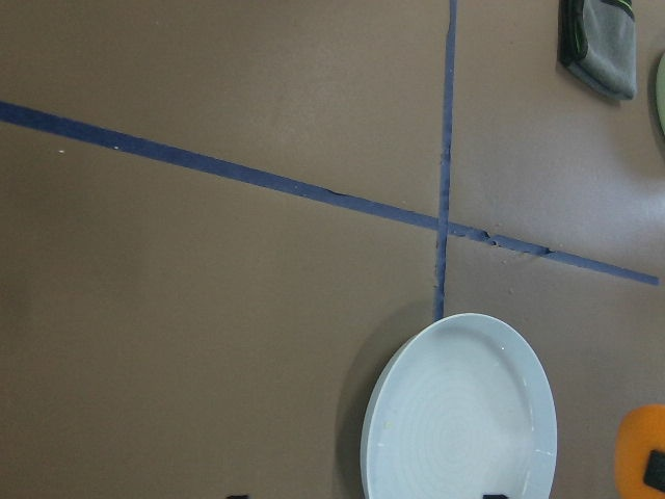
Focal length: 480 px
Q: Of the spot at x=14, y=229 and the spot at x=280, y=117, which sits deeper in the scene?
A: The spot at x=280, y=117.
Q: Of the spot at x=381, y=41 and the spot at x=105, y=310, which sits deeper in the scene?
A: The spot at x=381, y=41.
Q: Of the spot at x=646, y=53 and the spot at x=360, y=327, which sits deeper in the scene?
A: The spot at x=646, y=53.
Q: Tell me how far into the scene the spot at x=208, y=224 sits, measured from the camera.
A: 28.7 centimeters.
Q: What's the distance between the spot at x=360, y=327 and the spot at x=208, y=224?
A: 12.5 centimeters.
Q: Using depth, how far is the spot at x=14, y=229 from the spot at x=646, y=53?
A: 68.5 centimeters.
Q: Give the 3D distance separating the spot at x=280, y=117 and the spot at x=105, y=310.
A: 16.0 centimeters.
